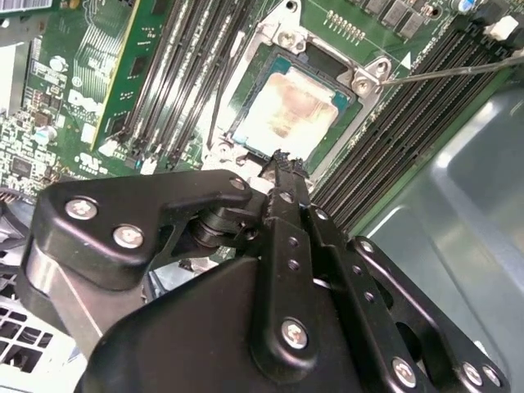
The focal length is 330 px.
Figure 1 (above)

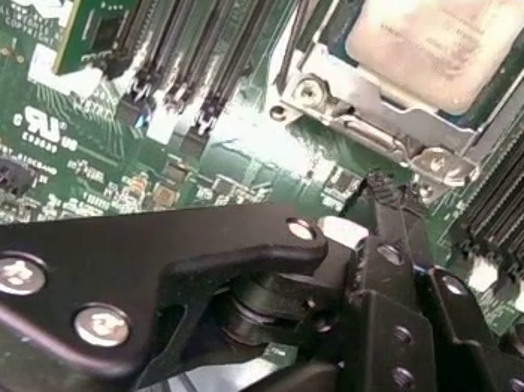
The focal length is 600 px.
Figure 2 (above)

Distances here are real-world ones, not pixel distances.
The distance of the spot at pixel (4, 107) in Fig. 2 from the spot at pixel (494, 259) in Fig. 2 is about 16.7 centimeters.
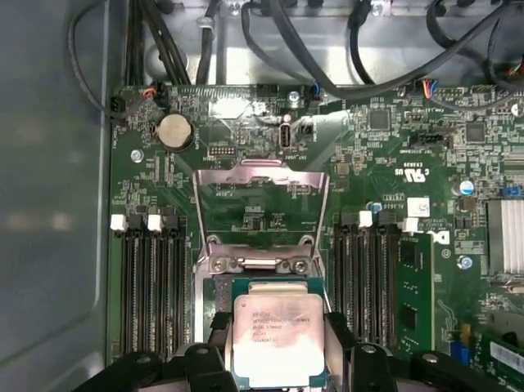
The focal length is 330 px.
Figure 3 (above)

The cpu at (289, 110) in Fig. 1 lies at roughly 17.4 centimeters from the camera.
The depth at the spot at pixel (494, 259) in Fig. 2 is 19.3 centimeters.
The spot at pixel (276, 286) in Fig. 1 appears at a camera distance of 7.2 centimeters.
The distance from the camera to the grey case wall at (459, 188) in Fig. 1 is 17.5 centimeters.
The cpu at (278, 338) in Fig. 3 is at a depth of 15.3 centimeters.
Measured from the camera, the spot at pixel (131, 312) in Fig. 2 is 7.6 centimeters away.
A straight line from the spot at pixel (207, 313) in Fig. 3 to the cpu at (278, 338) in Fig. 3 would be 5.2 centimeters long.
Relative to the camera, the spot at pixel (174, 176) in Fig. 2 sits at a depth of 20.5 centimeters.
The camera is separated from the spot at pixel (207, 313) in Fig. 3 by 18.7 centimeters.
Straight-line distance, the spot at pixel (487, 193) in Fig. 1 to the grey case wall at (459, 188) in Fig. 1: 1.7 centimeters.
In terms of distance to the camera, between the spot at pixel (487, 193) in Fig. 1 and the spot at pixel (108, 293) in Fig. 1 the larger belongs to the spot at pixel (487, 193) in Fig. 1.
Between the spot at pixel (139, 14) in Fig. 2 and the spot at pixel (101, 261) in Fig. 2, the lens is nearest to the spot at pixel (101, 261) in Fig. 2.
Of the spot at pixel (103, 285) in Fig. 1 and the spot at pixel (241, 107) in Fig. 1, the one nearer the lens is the spot at pixel (103, 285) in Fig. 1.
